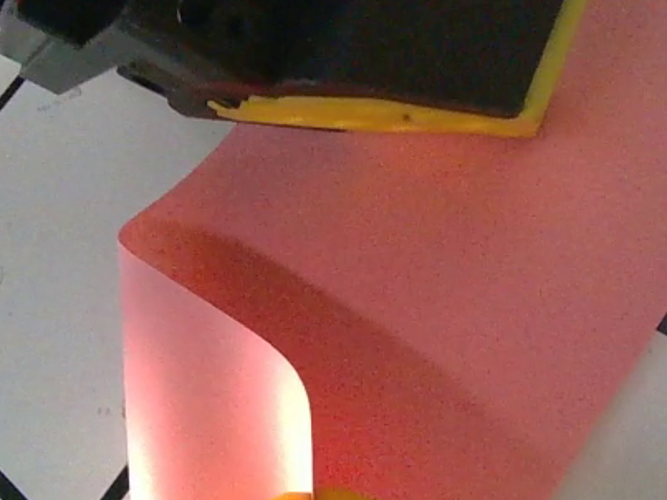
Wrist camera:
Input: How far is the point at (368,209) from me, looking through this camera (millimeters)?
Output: About 137mm.
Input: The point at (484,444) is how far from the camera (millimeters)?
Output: 114mm.
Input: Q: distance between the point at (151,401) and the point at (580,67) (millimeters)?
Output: Best guess: 107mm.
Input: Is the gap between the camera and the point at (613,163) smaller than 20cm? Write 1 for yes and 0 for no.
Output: 1
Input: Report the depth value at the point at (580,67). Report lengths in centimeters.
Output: It's 13.8cm away.
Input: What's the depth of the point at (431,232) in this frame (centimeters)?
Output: I'd estimate 13.2cm.
